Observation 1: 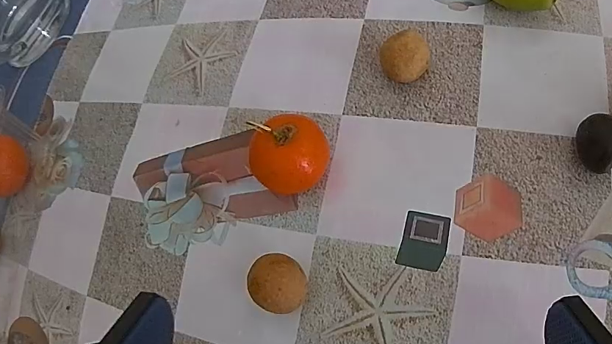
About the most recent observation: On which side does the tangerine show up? left
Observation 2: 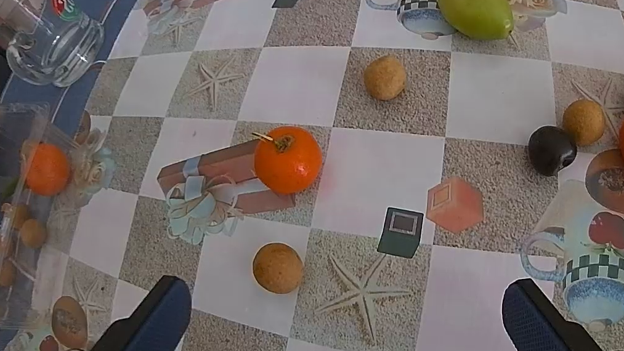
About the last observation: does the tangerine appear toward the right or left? left
